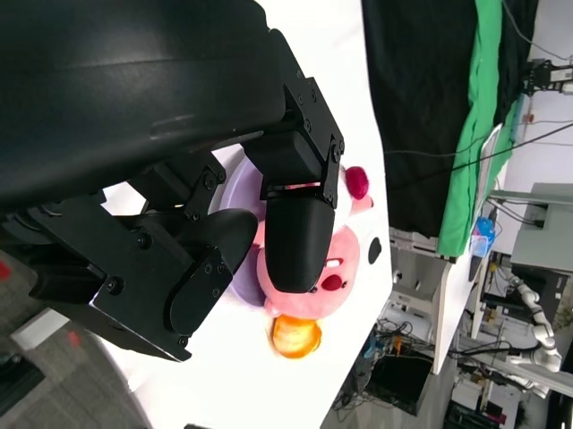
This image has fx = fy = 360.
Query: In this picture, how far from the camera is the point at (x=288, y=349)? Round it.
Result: 18 inches
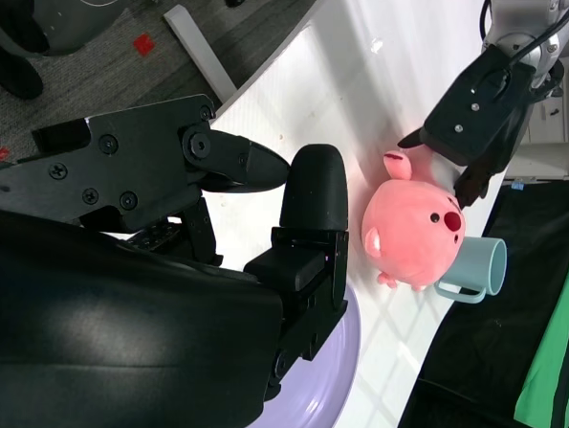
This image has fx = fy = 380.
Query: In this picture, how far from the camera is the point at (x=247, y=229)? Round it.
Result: 13 inches
